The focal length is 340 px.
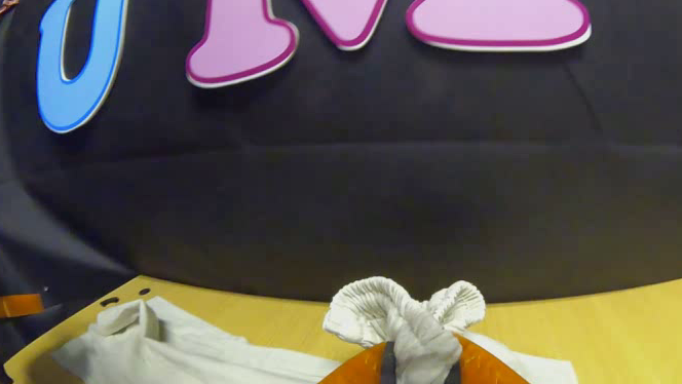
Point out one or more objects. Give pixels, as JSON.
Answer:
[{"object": "bunched waist", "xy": [404, 310]}]

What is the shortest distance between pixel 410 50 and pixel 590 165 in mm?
250

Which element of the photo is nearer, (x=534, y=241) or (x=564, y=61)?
(x=564, y=61)

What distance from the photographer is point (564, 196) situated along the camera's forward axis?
315mm

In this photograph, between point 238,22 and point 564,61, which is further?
point 238,22

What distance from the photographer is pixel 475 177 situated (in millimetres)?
336

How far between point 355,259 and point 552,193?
0.265 meters

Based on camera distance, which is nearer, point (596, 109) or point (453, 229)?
point (596, 109)

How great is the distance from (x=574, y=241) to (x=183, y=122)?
542 mm

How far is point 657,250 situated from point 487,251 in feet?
0.925

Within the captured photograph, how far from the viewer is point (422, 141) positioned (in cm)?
33.6

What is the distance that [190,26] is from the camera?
1.170ft

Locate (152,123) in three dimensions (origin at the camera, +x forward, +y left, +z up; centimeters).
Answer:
(41.1, 27.9, 10.8)

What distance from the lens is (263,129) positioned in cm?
37.6

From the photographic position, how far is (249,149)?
0.391m

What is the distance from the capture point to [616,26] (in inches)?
8.60

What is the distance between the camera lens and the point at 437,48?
296 mm

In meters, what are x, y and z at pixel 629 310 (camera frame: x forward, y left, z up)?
(0.306, -0.400, -0.201)
